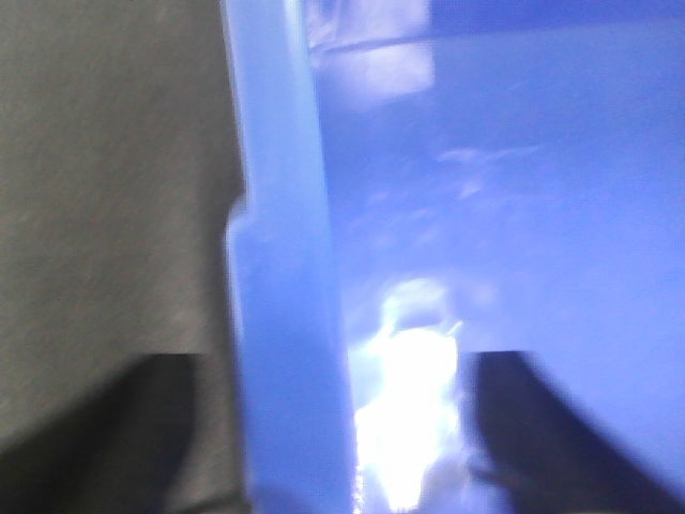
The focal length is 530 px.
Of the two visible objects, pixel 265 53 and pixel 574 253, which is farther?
pixel 574 253

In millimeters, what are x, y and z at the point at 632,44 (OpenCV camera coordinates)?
(163, -102, 287)

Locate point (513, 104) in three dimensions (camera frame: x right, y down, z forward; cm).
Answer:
(10.1, -7.2, 29.4)

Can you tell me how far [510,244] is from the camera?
0.288 m

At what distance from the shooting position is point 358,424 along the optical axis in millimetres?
222

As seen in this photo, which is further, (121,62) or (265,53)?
(121,62)

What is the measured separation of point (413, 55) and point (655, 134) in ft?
0.454

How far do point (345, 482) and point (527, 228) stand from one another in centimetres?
22.3

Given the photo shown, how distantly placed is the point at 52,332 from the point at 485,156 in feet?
0.843

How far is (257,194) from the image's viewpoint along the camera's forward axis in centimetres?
10.1

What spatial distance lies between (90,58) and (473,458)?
0.283 meters

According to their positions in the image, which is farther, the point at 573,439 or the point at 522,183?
the point at 522,183

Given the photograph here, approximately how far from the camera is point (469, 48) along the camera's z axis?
0.973 feet

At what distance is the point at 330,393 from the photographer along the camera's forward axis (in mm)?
99

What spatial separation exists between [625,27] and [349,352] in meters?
0.234

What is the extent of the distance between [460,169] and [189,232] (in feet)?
0.511

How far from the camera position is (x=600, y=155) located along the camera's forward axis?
29.2 centimetres

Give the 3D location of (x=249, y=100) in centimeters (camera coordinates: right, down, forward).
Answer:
(-1.6, -2.6, 10.3)

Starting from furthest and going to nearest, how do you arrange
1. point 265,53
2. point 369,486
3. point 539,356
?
point 539,356 → point 369,486 → point 265,53

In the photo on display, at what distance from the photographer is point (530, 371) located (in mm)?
98

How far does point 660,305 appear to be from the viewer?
0.937ft

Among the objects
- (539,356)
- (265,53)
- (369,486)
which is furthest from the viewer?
(539,356)

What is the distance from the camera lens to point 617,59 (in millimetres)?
287
